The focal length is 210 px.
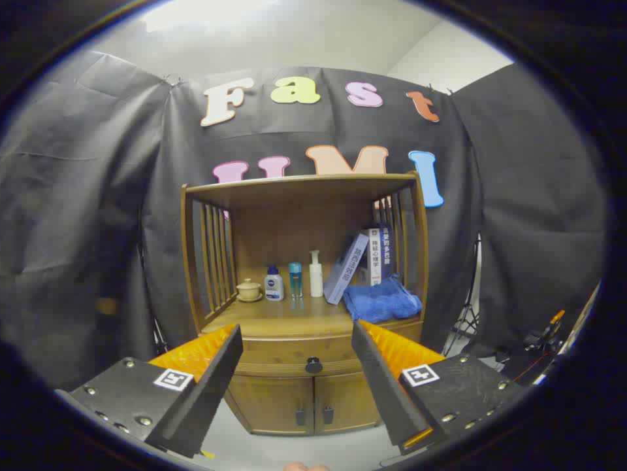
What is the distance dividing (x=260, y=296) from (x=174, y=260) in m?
0.392

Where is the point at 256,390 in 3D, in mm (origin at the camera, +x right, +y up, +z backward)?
(-140, -462, -401)

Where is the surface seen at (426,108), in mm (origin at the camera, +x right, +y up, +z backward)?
(683, 866, -910)

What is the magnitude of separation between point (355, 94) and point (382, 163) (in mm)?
483

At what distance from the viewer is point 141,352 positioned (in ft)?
1.646

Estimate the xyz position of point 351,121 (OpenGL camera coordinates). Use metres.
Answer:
(0.190, 0.618, -0.867)

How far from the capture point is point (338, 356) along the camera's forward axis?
0.414 meters

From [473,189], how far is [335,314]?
3.455 feet

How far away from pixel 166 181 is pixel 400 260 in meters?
0.941

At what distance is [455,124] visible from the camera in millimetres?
918

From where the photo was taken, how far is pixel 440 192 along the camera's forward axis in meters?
0.897

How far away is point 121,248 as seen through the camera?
1.780ft

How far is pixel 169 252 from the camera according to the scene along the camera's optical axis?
702 mm

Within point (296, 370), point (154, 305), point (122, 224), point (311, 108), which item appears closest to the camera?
point (296, 370)

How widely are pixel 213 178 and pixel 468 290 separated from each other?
4.770 ft

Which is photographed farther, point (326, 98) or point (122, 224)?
point (326, 98)

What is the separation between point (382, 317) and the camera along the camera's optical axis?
445mm

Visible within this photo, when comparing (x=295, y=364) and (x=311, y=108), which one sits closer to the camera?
(x=295, y=364)

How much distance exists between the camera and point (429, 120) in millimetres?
908

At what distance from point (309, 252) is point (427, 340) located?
886mm

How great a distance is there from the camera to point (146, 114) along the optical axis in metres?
0.597

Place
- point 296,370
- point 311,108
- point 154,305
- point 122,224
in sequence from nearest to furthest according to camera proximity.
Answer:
1. point 296,370
2. point 122,224
3. point 154,305
4. point 311,108

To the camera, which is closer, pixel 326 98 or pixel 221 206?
pixel 221 206
